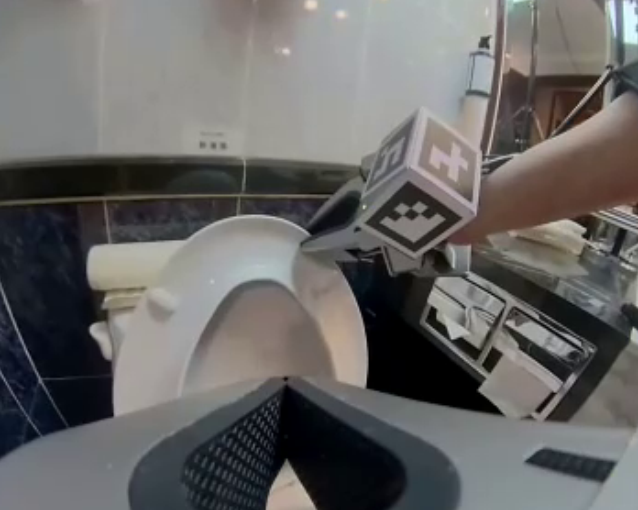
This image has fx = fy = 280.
**If I'm looking through this camera, how far away is the spot at 220,39?**
approximately 34.7 centimeters

**Could you estimate how far the spot at 264,459 is from the camera?**
approximately 9.1 centimeters

**Where along the depth axis is the spot at 396,17, counting from the camera?**
approximately 46.8 centimeters

**Please report how much more distance separates the camera from the spot at 308,202 than from the spot at 347,254.**
approximately 26.2 centimeters

**i need the depth for the spot at 327,309**
approximately 36.6 centimeters

